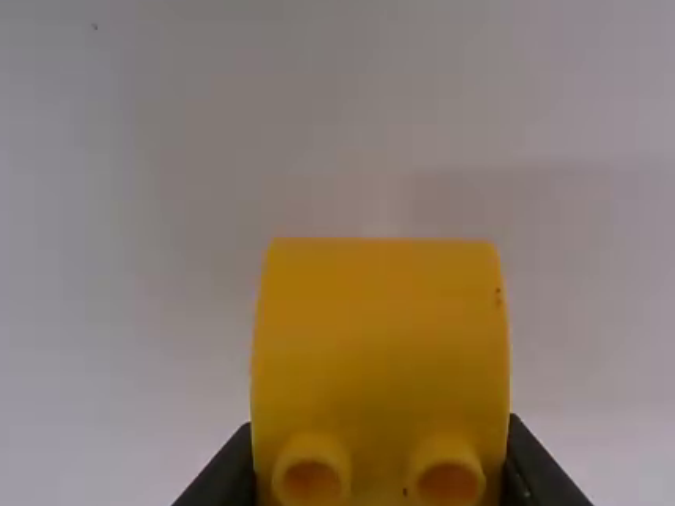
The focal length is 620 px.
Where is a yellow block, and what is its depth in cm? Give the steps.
Position in the image: (381, 381)
Edges: (252, 420), (507, 420)
Span in pixels = 507 - 252 = 255 px
Real span: about 3.1 cm
Distance from the camera = focal length * real span / span in pixels = 620 * 3.1 / 255 = 7.5 cm
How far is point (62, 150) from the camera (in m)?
0.102
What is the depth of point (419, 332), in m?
0.075
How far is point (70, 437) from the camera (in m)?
0.129
